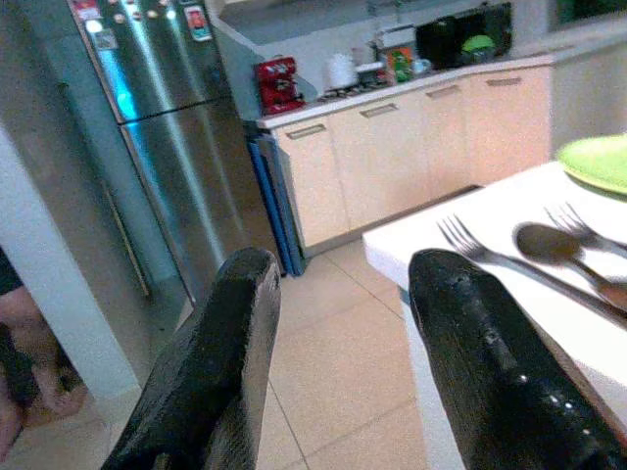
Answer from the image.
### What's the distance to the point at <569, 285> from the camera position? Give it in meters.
It's about 0.244 meters away.

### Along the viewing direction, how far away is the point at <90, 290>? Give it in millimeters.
1143 millimeters from the camera.

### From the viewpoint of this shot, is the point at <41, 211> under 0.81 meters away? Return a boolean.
False

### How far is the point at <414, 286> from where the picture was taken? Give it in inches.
Close to 3.8 inches.

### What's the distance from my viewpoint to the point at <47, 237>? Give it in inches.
It's 41.5 inches away.

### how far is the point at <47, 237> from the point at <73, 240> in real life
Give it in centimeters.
It comes to 10.5 centimeters.

